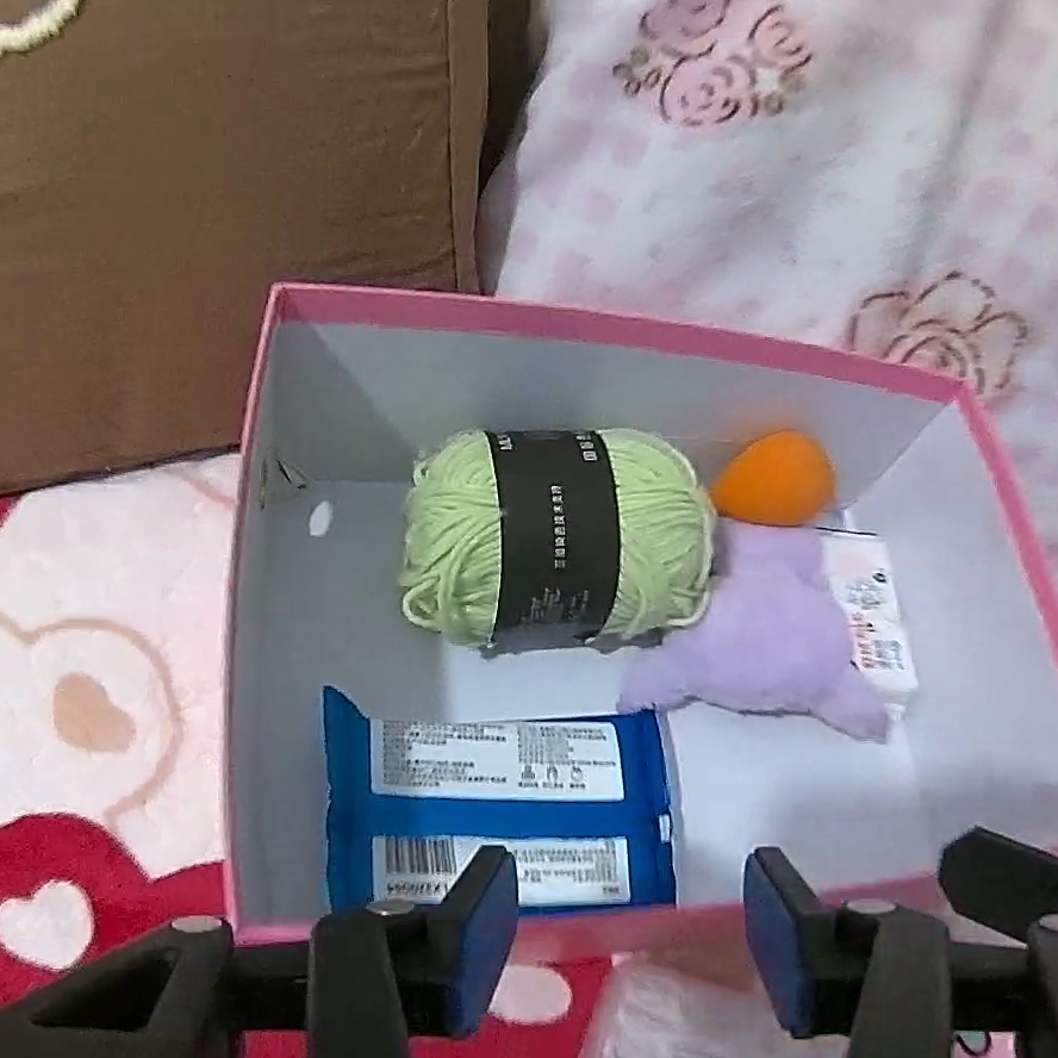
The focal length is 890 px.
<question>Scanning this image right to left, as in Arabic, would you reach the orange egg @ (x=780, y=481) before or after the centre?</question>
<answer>Before</answer>
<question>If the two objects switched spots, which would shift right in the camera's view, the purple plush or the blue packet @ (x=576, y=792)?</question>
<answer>The blue packet</answer>
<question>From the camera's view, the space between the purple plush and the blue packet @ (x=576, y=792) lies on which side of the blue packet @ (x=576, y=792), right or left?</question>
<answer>Right</answer>
